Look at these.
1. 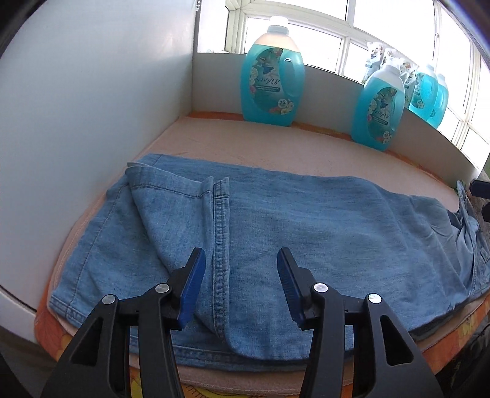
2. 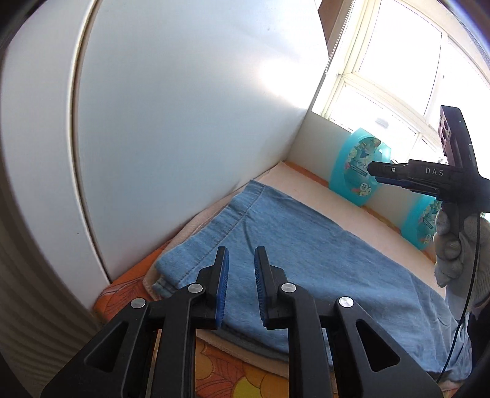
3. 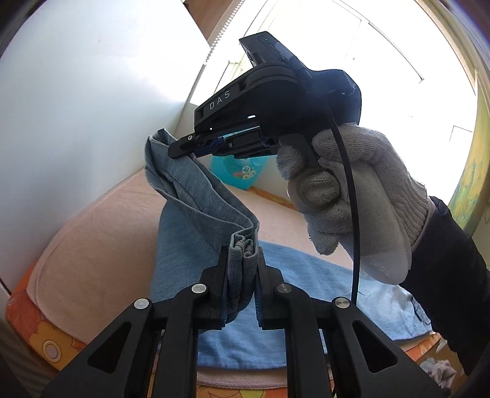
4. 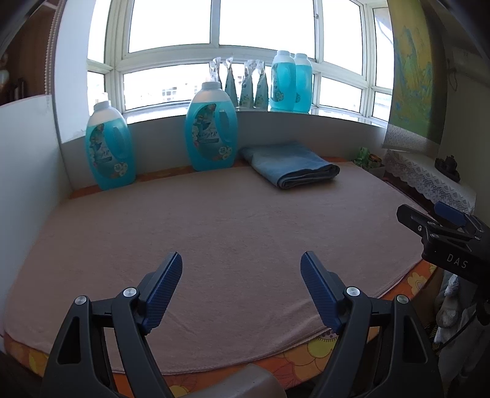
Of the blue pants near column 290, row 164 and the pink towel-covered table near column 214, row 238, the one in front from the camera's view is the pink towel-covered table.
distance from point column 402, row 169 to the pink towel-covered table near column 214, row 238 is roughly 1119 mm
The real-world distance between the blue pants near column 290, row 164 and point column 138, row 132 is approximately 455 mm.
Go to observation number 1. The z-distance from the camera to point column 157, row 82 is 281 mm.
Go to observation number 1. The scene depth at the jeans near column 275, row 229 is 185 mm.
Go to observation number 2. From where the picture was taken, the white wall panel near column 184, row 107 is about 115 mm away.
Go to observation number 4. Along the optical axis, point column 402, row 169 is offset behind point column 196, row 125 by 322 mm.
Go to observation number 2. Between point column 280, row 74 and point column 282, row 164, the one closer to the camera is point column 280, row 74.
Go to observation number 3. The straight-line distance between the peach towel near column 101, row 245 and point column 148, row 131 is 282 mm.
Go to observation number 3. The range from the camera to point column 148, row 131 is 369 mm.
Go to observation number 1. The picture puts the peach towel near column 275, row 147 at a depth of 336 mm.
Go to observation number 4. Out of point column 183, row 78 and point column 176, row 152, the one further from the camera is point column 183, row 78.
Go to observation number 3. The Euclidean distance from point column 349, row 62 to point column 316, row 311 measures 1469 mm.
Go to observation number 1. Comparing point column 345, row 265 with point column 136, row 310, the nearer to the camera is point column 136, row 310.
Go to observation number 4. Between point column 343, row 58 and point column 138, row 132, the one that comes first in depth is point column 138, row 132.
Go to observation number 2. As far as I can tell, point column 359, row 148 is 430 mm from the camera.
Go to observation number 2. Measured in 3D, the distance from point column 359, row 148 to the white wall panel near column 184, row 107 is 488 mm.
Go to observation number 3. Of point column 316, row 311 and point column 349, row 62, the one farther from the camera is point column 349, row 62.
